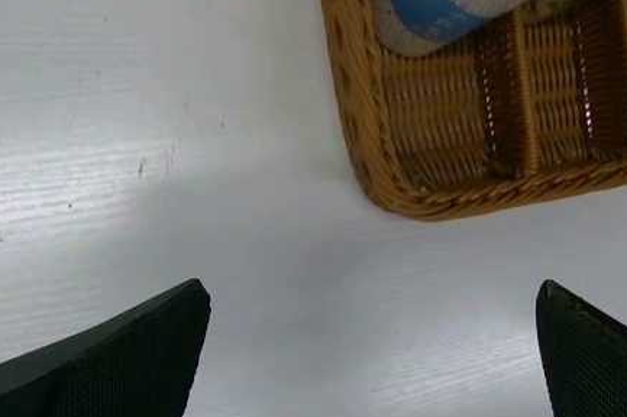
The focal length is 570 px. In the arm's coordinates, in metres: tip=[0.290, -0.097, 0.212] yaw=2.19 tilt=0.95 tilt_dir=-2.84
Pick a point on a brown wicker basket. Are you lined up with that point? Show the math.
Brown wicker basket: at (530, 110)
Spot straight below the gripper: (246, 252)
Gap right in the picture ≈ 0.153 m
Gap up in the picture ≈ 0.084 m
Picture right, in the arm's axes = (cos(yaw), sin(yaw)) = (cos(2.19), sin(2.19)) = (-0.580, 0.814)
Picture up, in the arm's axes = (-sin(yaw), cos(yaw)) = (-0.814, -0.580)
Move = gap right * picture right + gap up * picture up = 0.153 * (-0.580, 0.814) + 0.084 * (-0.814, -0.580) = (-0.157, 0.076) m
Goal = tip + move = (0.290, -0.097) + (-0.157, 0.076) = (0.133, -0.021) m
Distance to move = sqrt((-0.157)^2 + 0.076^2) = 0.174 m
Lined up (within 0.02 m)? 0.174 >= 0.02, so no
